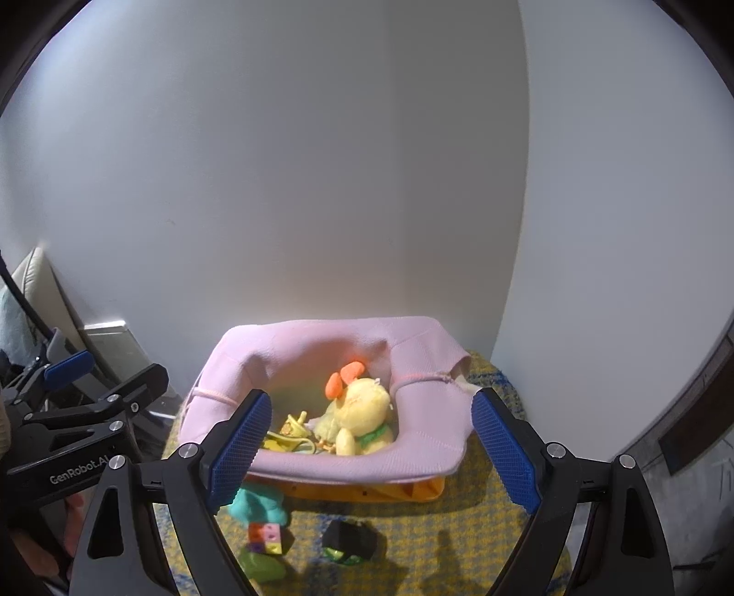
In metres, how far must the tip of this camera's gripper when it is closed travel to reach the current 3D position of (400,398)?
0.159

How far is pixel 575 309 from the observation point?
0.864ft

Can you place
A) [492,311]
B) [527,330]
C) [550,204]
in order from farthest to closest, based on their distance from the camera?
1. [492,311]
2. [527,330]
3. [550,204]

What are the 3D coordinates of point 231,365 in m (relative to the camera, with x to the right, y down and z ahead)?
(-0.170, 0.060, 0.312)

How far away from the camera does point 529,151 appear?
12.00 inches

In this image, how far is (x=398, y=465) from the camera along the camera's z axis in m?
0.213

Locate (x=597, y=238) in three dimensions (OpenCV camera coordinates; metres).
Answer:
(0.229, -0.078, 0.208)

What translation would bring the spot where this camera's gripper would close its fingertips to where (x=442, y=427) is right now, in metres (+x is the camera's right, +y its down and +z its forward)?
(0.064, 0.064, 0.107)

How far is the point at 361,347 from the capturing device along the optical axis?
0.343m

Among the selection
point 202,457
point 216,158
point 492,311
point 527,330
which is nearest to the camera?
point 202,457

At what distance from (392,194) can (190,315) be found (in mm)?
475

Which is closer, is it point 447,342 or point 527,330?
point 447,342

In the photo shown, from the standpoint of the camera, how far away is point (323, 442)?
1.116ft

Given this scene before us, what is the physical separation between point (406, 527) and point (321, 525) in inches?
4.21

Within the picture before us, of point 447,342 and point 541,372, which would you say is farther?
point 541,372

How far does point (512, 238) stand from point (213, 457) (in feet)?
1.515

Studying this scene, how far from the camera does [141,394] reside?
0.342 ft

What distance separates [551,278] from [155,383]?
1.366 feet

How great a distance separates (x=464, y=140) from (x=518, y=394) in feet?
1.340

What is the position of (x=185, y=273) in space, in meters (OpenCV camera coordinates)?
(-0.354, -0.081, 0.450)

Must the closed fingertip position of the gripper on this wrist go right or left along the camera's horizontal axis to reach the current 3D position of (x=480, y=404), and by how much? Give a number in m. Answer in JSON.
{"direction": "right", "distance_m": 0.043}

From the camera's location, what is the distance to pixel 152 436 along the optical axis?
0.614 m

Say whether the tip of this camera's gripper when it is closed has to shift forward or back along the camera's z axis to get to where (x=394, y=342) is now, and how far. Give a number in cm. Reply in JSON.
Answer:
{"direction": "forward", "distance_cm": 19.1}

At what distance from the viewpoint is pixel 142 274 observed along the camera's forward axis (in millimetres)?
448

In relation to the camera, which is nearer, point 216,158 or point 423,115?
point 423,115

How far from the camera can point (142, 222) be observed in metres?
0.375

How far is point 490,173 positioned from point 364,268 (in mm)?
246
